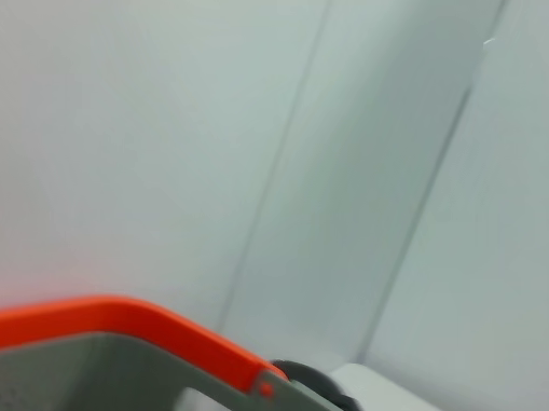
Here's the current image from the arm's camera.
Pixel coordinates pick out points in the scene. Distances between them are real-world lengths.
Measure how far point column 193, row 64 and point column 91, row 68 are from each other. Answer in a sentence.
The estimated distance from point column 91, row 68 to point column 193, row 64 is 8.3 centimeters.
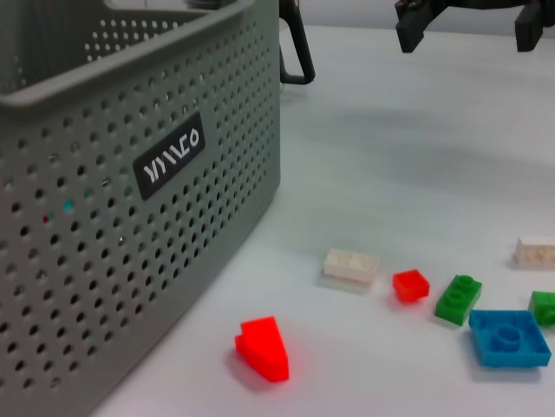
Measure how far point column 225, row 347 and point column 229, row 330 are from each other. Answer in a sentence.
The estimated distance from point column 229, row 330 to point column 225, row 347 is 1.3 centimeters.
